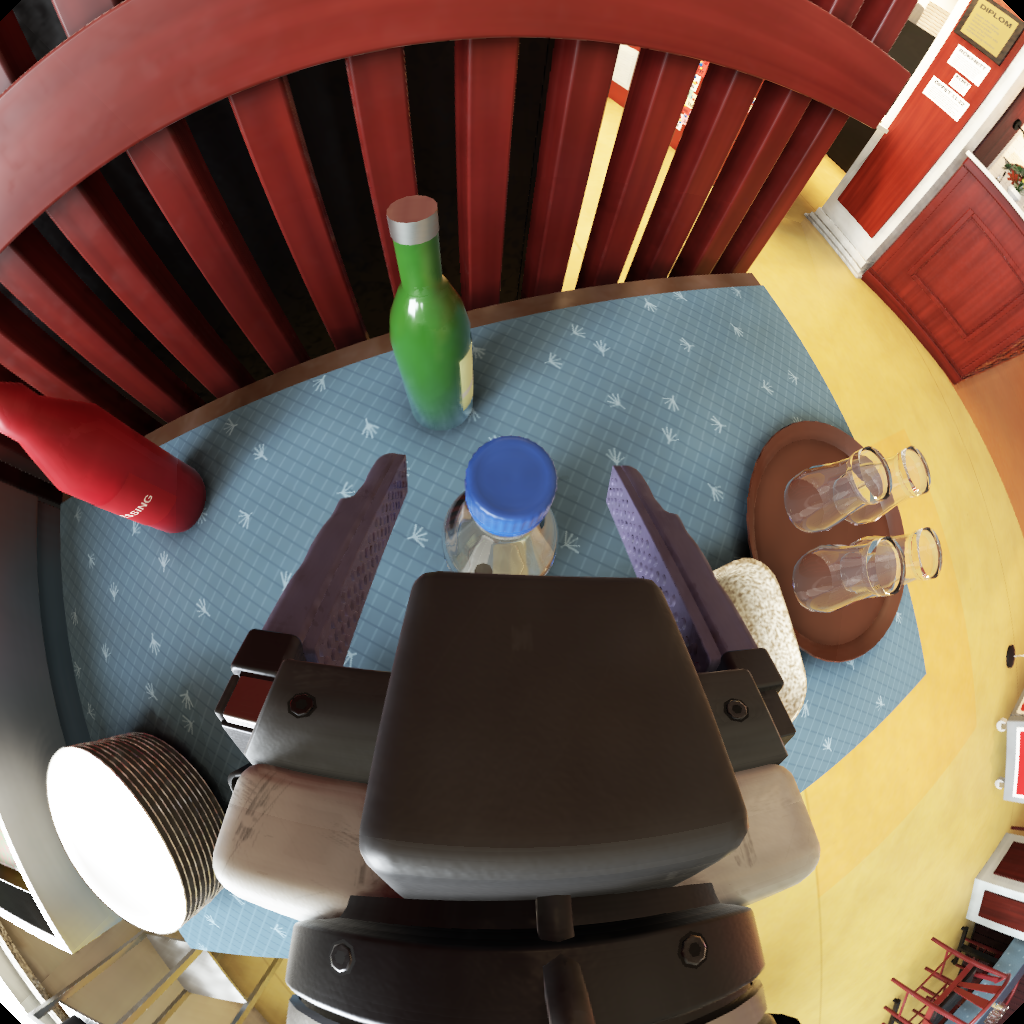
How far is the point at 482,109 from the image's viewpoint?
0.240 metres

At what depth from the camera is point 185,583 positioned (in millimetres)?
339

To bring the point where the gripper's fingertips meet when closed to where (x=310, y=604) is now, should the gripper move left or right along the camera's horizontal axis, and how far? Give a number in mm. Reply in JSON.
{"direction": "left", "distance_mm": 43}

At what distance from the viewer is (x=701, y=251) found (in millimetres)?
509

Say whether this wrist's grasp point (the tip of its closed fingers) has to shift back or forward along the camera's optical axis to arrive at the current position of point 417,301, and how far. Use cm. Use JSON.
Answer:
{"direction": "forward", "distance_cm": 7.1}

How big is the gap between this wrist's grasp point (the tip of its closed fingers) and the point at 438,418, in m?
0.219

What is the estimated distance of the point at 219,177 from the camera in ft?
1.084

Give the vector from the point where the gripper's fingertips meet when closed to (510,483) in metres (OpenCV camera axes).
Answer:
(0.001, 0.004, -0.030)

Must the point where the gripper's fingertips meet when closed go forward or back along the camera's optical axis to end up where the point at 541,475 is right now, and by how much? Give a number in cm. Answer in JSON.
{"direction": "back", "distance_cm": 2.9}

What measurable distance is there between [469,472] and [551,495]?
28mm

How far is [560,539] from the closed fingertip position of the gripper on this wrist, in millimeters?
216

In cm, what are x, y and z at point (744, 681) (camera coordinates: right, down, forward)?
(4.0, 2.9, 6.2)

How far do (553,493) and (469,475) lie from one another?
2.8 cm

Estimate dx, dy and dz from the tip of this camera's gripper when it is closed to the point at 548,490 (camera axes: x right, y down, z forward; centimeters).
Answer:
(1.3, 0.7, -3.0)

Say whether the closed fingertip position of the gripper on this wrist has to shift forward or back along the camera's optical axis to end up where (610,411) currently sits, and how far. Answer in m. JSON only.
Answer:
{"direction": "forward", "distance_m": 0.244}

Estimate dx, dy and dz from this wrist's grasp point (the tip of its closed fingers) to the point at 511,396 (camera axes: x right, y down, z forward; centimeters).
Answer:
(0.1, -10.0, 24.1)

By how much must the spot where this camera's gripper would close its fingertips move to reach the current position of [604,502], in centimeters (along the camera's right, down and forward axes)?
(8.6, 0.5, 21.9)

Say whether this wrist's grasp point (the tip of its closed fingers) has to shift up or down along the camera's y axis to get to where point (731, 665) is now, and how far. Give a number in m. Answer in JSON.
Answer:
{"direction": "down", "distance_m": 0.045}

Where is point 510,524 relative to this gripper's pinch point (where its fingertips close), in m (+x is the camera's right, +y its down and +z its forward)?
(0.001, 0.018, -0.030)

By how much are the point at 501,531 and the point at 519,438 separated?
0.032 metres
